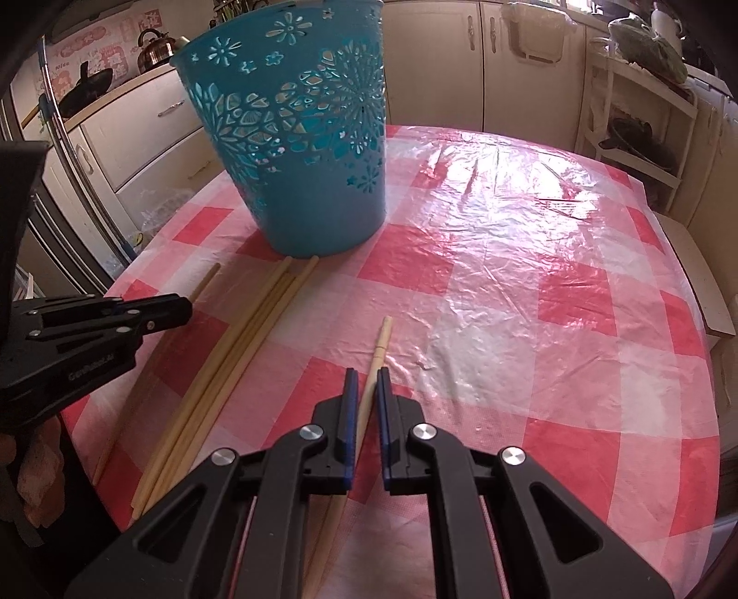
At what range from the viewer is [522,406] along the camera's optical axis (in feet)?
0.360

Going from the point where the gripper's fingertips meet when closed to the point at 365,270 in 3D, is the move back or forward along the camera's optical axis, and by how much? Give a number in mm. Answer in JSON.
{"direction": "forward", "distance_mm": 47}

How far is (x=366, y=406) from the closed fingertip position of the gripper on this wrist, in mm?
10

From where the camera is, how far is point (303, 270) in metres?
0.181

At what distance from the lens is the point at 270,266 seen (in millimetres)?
192

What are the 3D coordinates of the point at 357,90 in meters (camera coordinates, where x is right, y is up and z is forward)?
(-0.006, 0.110, 0.111)

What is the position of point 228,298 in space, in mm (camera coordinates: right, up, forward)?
(-97, 7, 179)

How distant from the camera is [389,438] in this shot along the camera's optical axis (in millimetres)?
80

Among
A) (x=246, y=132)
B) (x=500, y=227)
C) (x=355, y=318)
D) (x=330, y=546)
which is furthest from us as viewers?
(x=500, y=227)

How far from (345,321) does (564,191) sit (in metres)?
0.235

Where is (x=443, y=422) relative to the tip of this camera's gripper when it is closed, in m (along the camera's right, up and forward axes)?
(0.031, -0.013, -0.016)

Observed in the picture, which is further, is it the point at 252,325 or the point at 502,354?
the point at 252,325

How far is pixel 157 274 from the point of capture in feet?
0.692

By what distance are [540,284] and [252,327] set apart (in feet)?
0.580

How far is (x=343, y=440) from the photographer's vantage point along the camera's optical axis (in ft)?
0.255

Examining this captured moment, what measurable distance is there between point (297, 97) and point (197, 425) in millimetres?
172

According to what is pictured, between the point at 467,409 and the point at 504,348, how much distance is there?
0.038 metres

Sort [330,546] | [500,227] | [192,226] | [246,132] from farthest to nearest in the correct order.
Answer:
[192,226] → [500,227] → [246,132] → [330,546]

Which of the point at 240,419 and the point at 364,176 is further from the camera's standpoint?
the point at 364,176

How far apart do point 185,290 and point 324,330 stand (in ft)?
0.427

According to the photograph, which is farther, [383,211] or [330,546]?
[383,211]

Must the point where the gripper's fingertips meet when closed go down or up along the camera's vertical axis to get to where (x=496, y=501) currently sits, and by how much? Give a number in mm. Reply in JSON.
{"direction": "down", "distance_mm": 17}

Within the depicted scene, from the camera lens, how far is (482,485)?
2.53 inches

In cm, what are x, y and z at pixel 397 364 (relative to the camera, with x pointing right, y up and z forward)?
(1.4, -2.7, 13.5)

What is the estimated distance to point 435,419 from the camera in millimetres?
115

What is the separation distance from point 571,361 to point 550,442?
0.045 metres

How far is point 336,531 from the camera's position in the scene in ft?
0.292
